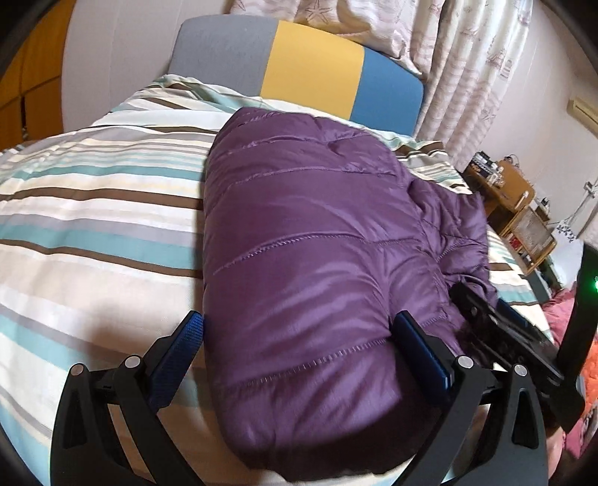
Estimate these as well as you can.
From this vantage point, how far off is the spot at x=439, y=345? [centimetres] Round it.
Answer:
Around 7 centimetres
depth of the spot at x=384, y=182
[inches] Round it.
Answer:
Around 7 inches
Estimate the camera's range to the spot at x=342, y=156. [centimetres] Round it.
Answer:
Around 18 centimetres
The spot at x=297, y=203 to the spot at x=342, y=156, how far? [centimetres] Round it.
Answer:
Around 8 centimetres
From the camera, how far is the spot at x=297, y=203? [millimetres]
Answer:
Around 130 millimetres
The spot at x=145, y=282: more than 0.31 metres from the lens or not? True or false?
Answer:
False
